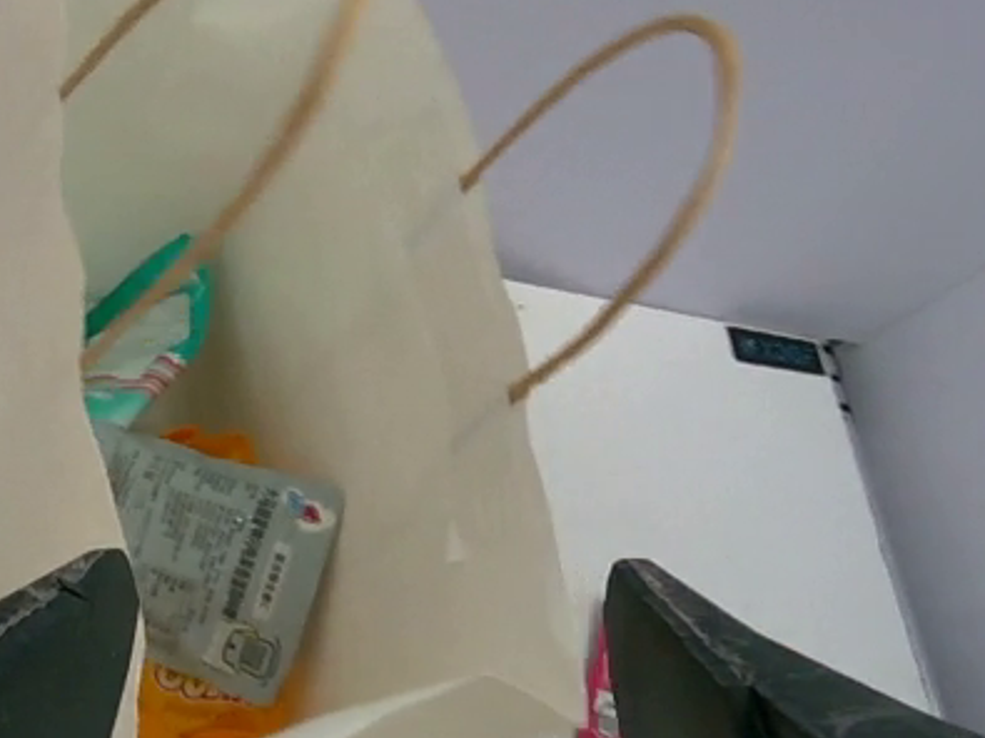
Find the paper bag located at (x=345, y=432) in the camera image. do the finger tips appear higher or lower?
lower
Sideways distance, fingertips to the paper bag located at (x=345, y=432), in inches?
left by 0.7 inches
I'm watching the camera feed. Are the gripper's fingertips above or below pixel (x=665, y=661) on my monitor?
above
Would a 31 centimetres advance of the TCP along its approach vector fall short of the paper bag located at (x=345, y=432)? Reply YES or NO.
NO
